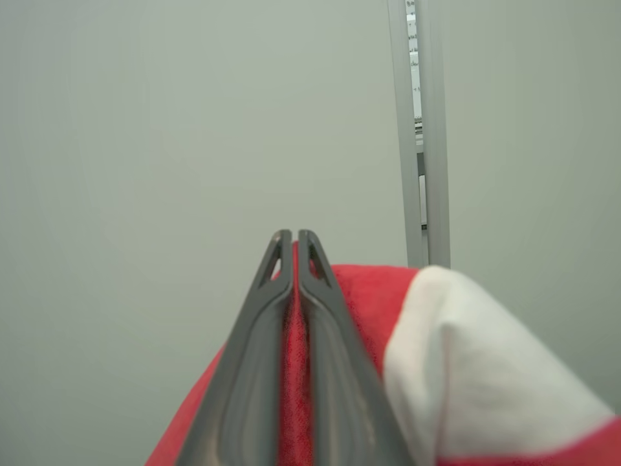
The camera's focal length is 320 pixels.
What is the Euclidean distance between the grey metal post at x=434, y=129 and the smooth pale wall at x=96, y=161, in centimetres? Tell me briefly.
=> Around 60.0 cm.
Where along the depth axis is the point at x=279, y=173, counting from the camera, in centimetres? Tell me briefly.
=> Maybe 55.1 cm.
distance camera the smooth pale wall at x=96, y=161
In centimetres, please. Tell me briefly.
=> Maybe 52.1 cm.
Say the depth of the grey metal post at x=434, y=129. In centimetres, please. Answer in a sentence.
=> It's roughly 56.0 cm from the lens.
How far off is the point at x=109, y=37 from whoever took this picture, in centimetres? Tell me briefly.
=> Close to 48.9 cm.
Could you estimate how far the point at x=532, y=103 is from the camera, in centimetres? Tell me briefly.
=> Estimated at 55.6 cm.
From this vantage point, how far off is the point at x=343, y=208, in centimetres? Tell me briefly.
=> Estimated at 57.0 cm.
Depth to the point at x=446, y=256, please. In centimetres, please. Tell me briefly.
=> Looks like 60.0 cm.
